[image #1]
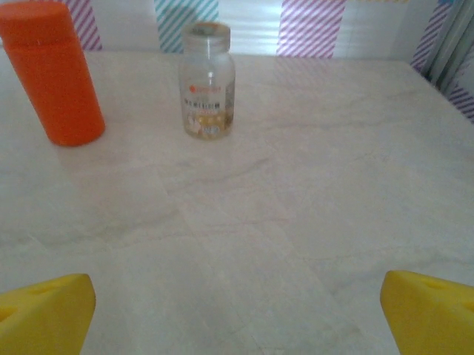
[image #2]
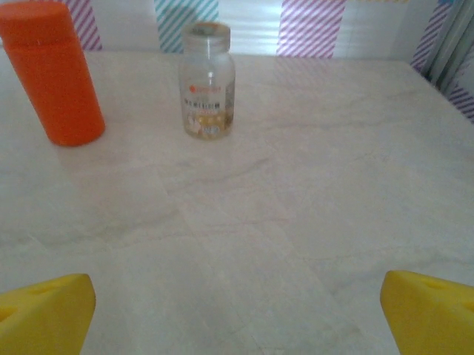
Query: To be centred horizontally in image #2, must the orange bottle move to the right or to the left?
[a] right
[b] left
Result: a
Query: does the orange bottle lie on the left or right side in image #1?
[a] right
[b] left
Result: b
